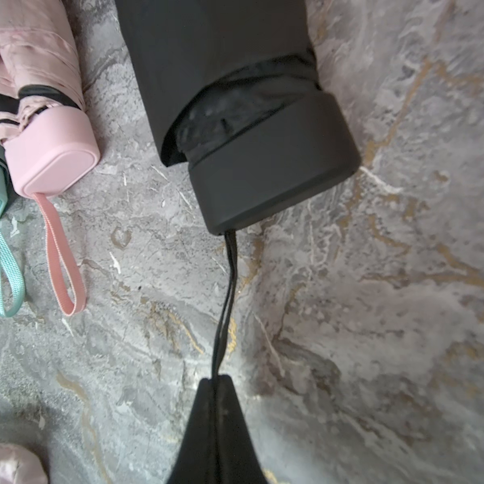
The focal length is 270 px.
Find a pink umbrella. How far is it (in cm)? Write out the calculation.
Pixel: (21, 51)
Endpoints: (6, 159), (93, 134)
Apparent size = sqrt((93 - 6)**2 + (159 - 134)**2) = 91 px
True size ~ 5.0 cm
Distance from the camera = focal length * true size / apparent size = 270 * 5.0 / 91 = 14.8 cm
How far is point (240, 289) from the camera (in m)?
0.12
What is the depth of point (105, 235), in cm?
15.4
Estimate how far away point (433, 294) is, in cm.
8.6
